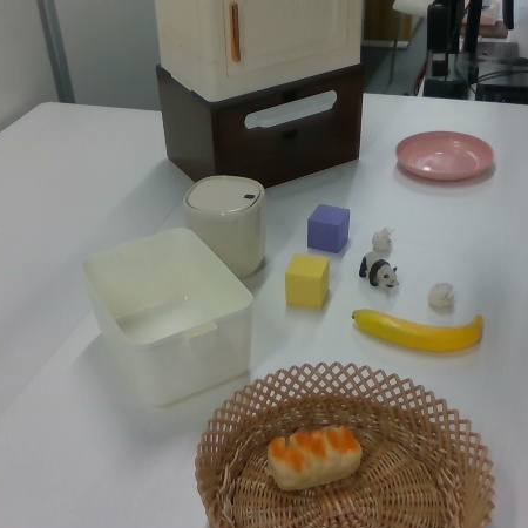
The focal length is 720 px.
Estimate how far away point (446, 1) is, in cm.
96.3
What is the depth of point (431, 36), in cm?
96.6
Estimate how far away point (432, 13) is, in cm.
95.1
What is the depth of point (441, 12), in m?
0.94
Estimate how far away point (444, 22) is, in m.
0.95
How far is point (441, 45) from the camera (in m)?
0.97
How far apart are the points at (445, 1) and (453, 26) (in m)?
0.04
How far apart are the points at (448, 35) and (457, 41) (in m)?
0.10
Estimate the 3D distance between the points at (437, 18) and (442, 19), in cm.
0.8
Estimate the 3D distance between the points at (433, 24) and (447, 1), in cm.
3.9
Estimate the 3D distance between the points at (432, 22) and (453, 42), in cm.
13.3
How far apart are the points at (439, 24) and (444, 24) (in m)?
0.007
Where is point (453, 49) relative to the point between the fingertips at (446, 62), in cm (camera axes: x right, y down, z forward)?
1.9, -2.8, 2.7
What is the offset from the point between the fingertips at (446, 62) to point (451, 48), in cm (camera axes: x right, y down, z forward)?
1.6, -3.0, 2.8
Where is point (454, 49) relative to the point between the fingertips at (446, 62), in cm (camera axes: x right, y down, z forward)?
2.0, -2.8, 2.7
